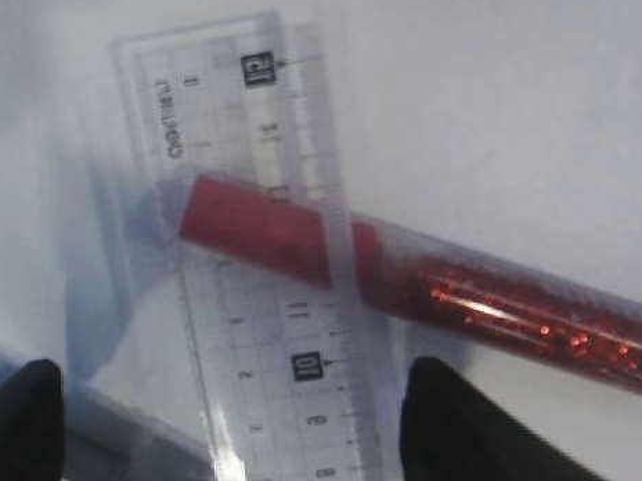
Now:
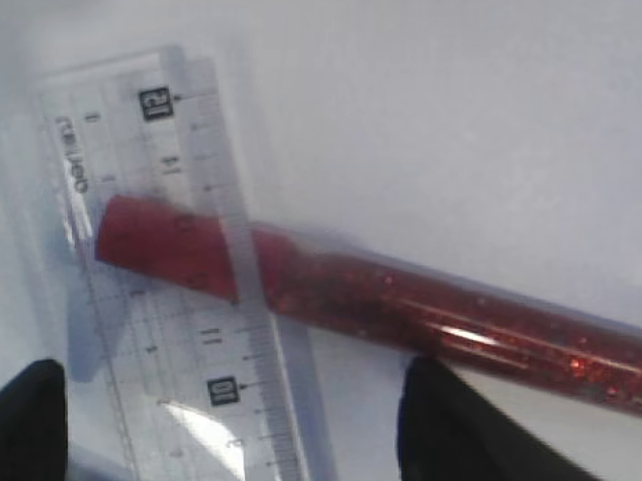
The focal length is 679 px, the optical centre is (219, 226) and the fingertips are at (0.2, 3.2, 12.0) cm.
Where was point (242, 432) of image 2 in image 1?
[324, 409]
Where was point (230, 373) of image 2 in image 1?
[315, 349]
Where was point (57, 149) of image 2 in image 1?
[154, 113]
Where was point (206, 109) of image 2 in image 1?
[310, 76]
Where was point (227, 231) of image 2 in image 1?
[322, 203]
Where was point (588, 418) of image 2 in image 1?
out of view
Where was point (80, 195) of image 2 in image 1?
[174, 161]
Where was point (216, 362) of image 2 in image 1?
[302, 337]
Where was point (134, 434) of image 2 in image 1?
[214, 406]
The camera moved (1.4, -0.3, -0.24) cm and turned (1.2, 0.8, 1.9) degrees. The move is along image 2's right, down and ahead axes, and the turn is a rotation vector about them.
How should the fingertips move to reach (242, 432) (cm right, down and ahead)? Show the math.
In image 1: (324, 409)
Lens distortion: small
With the camera's turn undone = (324, 409) rotated by (-1.2, -0.8, -1.9) degrees = (321, 420)
Parallax in x = 321 - 242 = 79 px
Pixels from centre = 321 - 219 = 102 px
Depth = (focal length * move right - pixels from centre * move ahead) / parallax = (679 * 1.4 - 102 * (-0.24)) / 79 = (950.6 - (-24.48)) / 79 = 975.08 / 79 = 12.3 cm
Right of the camera = (x - centre x) * depth / focal length = (242 - 219) * 12.3 / 679 = 0.4 cm
Down from the camera = (y - centre y) * depth / focal length = (432 - 226) * 12.3 / 679 = 3.7 cm
Offset = (right, down, depth) - fingertips = (0.4, 3.7, 12.3) - (0.2, 3.2, 12.0) = (0.2, 0.5, 0.3) cm
Between the fingers? yes
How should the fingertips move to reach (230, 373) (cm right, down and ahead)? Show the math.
In image 1: (315, 349)
Lens distortion: small
With the camera's turn undone = (315, 349) rotated by (-1.2, -0.8, -1.9) degrees = (310, 360)
Parallax in x = 310 - 230 = 80 px
Pixels from centre = 310 - 219 = 91 px
Depth = (focal length * move right - pixels from centre * move ahead) / parallax = (679 * 1.4 - 91 * (-0.24)) / 80 = (950.6 - (-21.84)) / 80 = 972.44 / 80 = 12.2 cm
Right of the camera = (x - centre x) * depth / focal length = (230 - 219) * 12.2 / 679 = 0.2 cm
Down from the camera = (y - centre y) * depth / focal length = (373 - 226) * 12.2 / 679 = 2.6 cm
Offset = (right, down, depth) - fingertips = (0.2, 2.6, 12.2) - (0.2, 3.2, 12.0) = (0.0, -0.6, 0.2) cm
Between the fingers? yes
